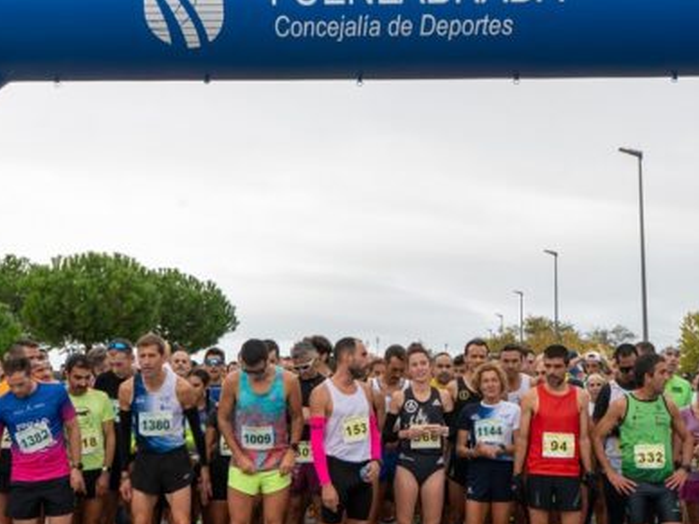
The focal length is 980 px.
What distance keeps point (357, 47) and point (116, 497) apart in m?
4.32

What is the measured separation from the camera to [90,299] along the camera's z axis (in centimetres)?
6020

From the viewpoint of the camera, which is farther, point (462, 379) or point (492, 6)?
point (462, 379)

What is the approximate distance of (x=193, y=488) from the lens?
837 centimetres

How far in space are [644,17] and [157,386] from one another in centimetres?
445

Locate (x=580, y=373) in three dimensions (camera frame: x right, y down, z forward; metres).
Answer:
(2.86, 1.38, 11.94)

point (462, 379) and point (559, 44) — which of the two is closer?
point (559, 44)

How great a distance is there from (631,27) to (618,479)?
10.8 feet

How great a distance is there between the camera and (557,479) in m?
7.15

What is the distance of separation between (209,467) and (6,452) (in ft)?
5.47

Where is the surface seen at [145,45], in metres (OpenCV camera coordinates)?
(-1.49, -1.58, 7.30)

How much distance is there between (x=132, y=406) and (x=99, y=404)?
30.0 inches

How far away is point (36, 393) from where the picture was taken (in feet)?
24.3

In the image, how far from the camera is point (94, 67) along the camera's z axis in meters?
7.51

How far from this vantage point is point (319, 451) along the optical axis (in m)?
7.19

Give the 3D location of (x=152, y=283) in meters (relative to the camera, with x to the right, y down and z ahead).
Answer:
(-13.02, 1.44, 65.78)

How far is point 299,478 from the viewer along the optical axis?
8.29 m

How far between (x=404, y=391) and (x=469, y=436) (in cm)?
63

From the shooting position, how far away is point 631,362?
24.6 ft

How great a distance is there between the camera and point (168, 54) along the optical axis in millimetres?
7356
